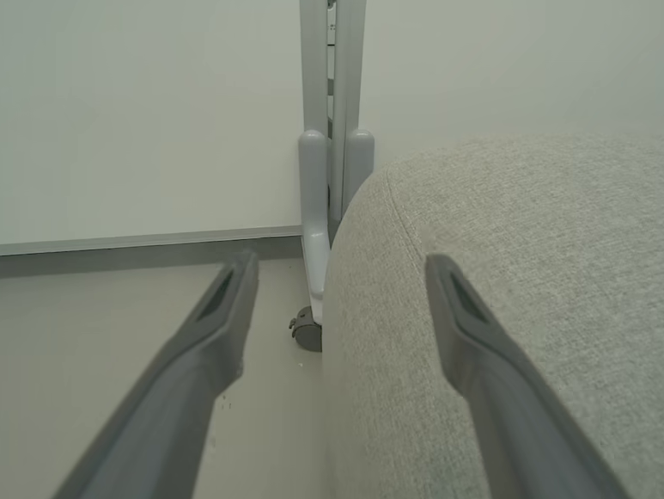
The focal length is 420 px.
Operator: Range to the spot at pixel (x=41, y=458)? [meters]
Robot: It's roughly 0.449 m from the lens.
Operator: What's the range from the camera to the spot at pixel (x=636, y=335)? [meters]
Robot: Roughly 0.146 m.
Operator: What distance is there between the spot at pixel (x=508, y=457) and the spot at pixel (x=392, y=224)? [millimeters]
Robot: Approximately 191 mm.
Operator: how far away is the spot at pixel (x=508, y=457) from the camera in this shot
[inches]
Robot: 2.6 in, roughly.
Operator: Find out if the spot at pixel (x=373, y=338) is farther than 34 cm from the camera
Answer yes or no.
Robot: no
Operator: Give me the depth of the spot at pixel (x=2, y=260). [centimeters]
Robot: It's roughly 70.6 cm from the lens.
